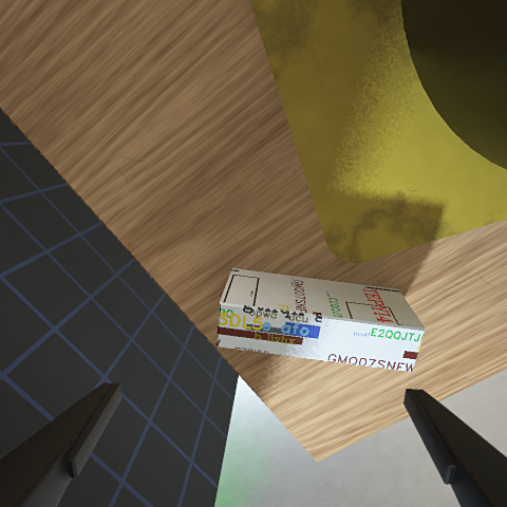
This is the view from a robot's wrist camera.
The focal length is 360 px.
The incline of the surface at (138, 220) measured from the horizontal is 0 deg.
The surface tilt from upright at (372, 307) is 0 deg.
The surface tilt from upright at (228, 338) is 90 deg.
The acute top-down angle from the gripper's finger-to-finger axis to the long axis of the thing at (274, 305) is 6 deg.
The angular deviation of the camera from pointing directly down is 20 deg.
